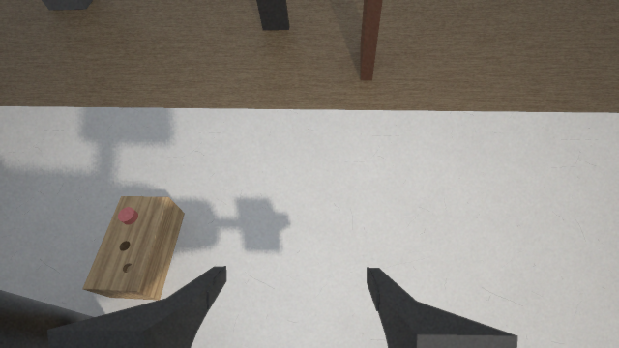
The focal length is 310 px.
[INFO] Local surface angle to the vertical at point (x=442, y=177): 90°
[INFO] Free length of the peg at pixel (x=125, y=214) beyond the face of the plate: 7mm
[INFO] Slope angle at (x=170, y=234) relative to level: 90°
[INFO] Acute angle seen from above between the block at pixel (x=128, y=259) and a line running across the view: 87°
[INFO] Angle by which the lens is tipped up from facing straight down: 32°
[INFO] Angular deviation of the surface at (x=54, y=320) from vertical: 3°
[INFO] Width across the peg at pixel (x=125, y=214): 13mm
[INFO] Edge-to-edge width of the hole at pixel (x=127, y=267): 8mm
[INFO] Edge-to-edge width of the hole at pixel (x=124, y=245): 9mm
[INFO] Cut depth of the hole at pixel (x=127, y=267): 5mm
